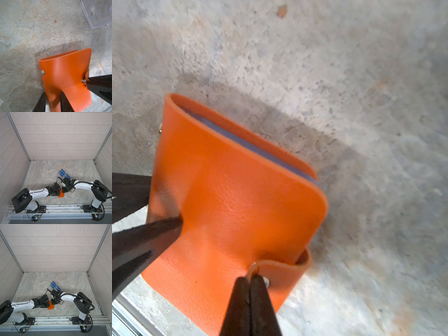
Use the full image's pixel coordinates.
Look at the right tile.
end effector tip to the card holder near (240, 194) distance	0.036 m
